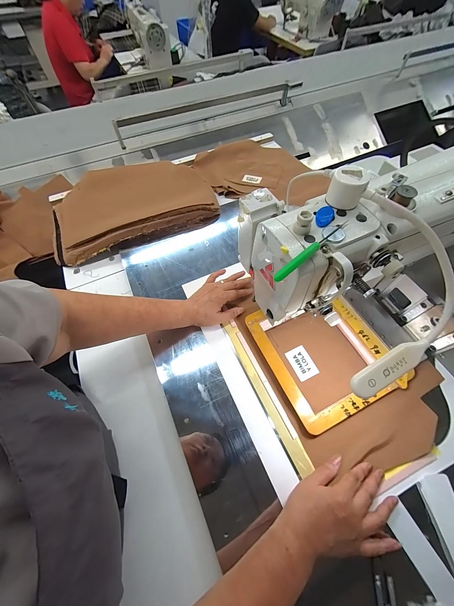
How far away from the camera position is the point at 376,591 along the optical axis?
0.30m

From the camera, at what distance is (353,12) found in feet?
5.03

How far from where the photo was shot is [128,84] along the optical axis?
1213 millimetres

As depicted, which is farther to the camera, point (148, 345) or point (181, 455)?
point (148, 345)

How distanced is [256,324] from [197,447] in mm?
489

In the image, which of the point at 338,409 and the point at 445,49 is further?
the point at 445,49

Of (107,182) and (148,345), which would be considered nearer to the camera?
(148,345)

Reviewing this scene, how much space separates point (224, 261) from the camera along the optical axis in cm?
58.0

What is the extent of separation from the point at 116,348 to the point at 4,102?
1.46 metres

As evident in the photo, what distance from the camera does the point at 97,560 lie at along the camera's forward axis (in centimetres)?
19.3

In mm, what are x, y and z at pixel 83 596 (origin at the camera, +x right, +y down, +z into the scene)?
(-108, 221, 176)

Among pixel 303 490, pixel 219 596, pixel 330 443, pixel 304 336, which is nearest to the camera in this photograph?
pixel 219 596

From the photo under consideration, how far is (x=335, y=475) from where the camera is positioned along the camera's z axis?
347 mm

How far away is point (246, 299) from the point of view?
520 mm

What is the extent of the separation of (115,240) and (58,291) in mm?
311

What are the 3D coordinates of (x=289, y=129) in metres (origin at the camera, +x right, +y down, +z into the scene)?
(0.292, -0.812, 1.087)

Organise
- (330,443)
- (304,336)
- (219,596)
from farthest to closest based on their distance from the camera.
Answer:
1. (304,336)
2. (330,443)
3. (219,596)

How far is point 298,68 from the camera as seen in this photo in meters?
1.32

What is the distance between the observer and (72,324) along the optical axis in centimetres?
32.9

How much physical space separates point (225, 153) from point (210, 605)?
1002 millimetres

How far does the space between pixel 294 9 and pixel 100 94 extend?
1.54 meters

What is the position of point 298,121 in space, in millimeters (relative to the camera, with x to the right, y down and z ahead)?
(347, -874, 1120)

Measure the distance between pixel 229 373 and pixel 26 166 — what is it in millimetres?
1059
